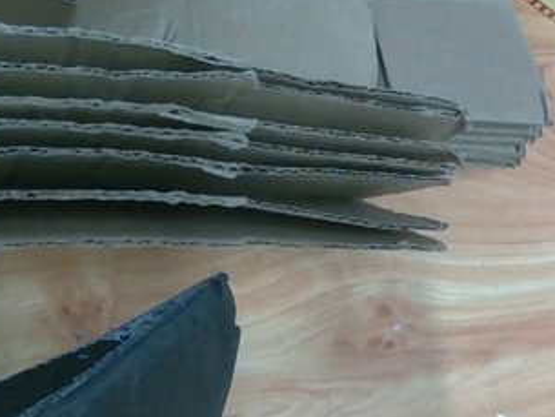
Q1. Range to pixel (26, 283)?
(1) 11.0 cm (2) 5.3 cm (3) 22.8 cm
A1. (3) 22.8 cm

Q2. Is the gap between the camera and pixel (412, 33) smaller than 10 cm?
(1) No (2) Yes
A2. (1) No

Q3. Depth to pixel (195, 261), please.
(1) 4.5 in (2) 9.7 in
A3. (2) 9.7 in

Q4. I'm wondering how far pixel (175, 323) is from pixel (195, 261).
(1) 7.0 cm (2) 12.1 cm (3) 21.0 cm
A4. (2) 12.1 cm

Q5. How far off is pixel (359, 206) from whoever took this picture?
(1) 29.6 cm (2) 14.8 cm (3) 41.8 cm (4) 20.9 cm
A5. (4) 20.9 cm

